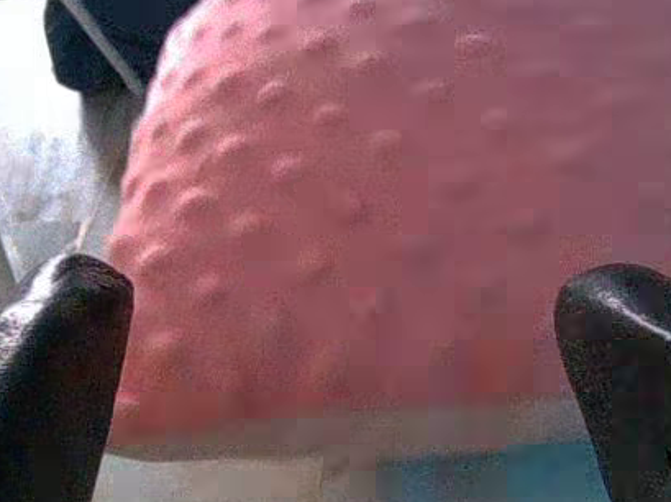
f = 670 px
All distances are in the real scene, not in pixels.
Measure the spot at (299, 156) to the spot at (56, 212), straight line.
approx. 0.669 meters

How far away does the spot at (657, 122) sit from the point where this was shot?
approx. 0.150 meters

Tell me: the spot at (522, 23) or the spot at (41, 278), which is nearer the camera?
the spot at (41, 278)

Determine whether the spot at (35, 100) or the spot at (353, 324) is closer to the camera.
the spot at (353, 324)

Is the spot at (56, 212) less than 1 meter from the camera?
yes

what depth is the spot at (299, 156) at
approx. 0.161 meters

